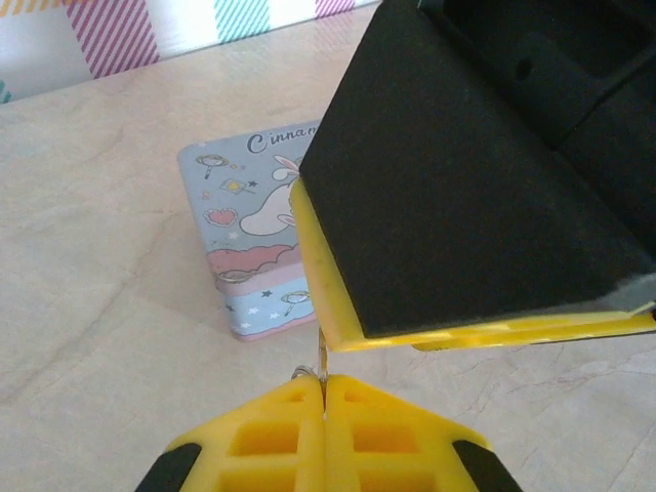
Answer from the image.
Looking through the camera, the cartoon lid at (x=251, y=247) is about 230 millimeters away.
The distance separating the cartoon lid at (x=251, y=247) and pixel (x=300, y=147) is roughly 99 millimeters.
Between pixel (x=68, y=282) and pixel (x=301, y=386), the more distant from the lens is pixel (x=68, y=282).
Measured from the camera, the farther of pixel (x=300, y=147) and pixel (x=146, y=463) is pixel (x=300, y=147).
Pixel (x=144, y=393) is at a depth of 248 millimeters.
